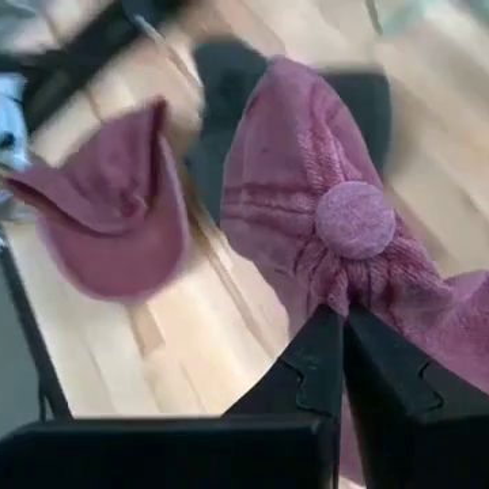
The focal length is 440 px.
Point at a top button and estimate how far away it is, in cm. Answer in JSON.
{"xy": [356, 222], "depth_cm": 11.1}
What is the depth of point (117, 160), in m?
0.488
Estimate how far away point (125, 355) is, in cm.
45.6
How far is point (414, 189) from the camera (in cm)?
39.4
